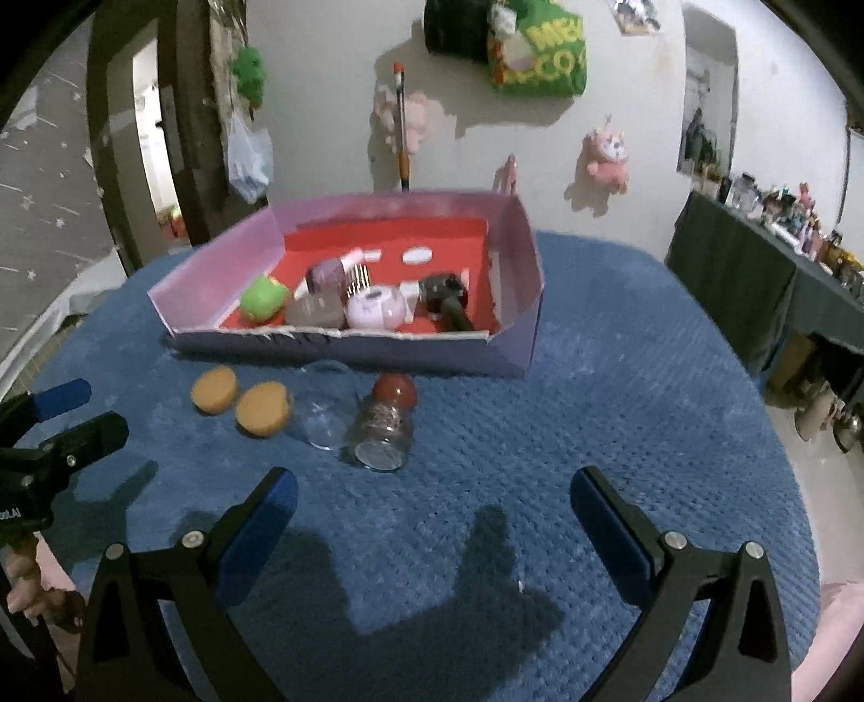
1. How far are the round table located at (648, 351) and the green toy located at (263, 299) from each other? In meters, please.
Straight line: 0.326 meters.
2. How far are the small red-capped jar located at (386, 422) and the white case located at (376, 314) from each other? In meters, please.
Straight line: 0.100 meters.
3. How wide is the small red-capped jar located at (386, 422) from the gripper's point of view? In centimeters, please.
It measures about 2.7 centimeters.
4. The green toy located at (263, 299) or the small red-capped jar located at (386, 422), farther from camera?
The more distant is the green toy.
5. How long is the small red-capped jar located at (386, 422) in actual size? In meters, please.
0.056 meters end to end.
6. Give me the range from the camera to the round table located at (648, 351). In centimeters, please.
The round table located at (648, 351) sits about 23.0 centimeters away.
